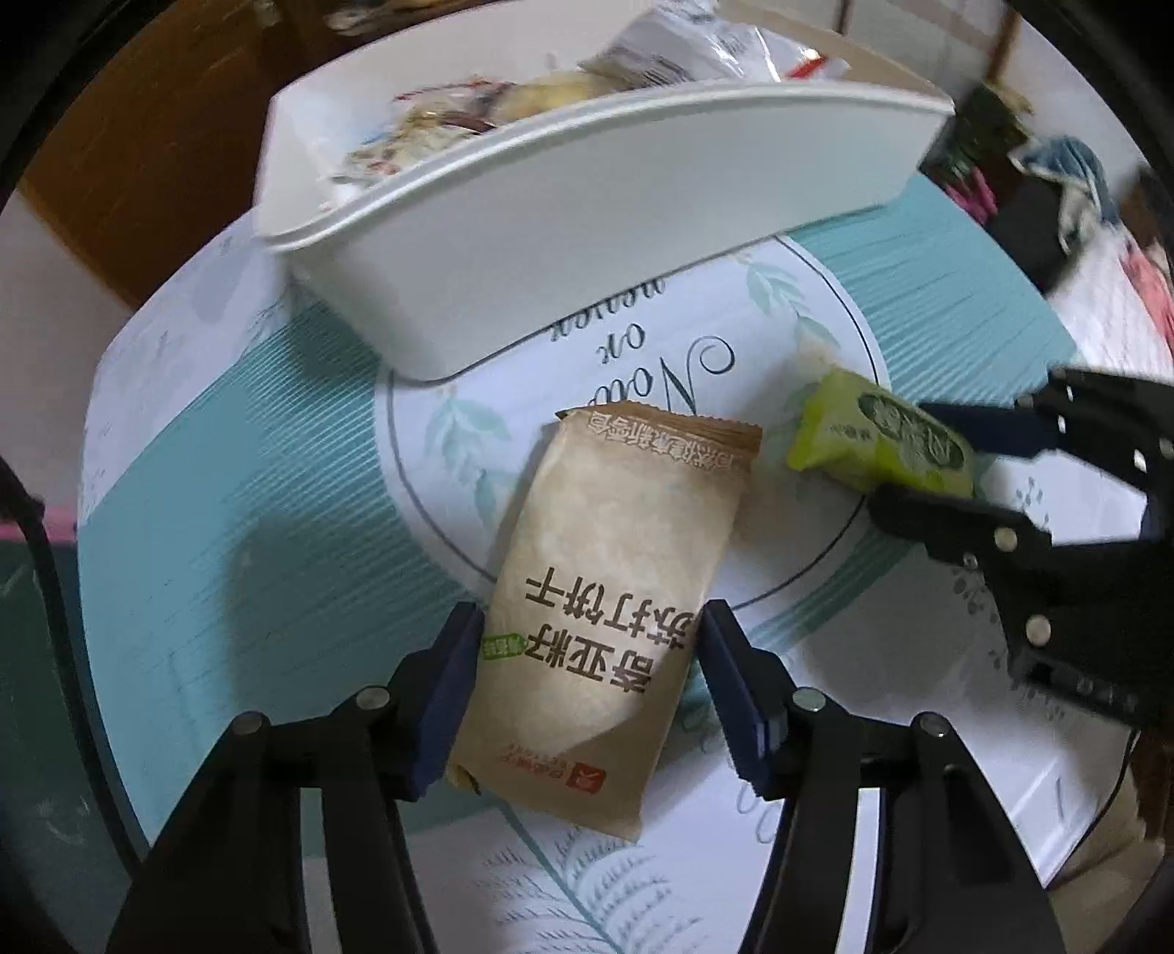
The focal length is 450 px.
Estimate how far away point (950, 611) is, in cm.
12.1
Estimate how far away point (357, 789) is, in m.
0.052
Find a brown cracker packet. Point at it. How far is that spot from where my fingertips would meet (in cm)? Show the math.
Where the fingertips would meet: at (582, 615), depth ≈ 13.1 cm
Brown cracker packet: at (608, 609), depth ≈ 11.8 cm
Ahead = object depth - fingertip depth = 11.8 - 13.1 = -1.3 cm
Right of the fingertips ≈ 0.7 cm
Down from the fingertips ≈ -0.5 cm
Straight-line distance = sqrt(ahead^2 + right^2 + down^2) = sqrt((-1.3)^2 + 0.7^2 + (-0.5)^2) = 1.6 cm
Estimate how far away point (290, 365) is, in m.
0.173
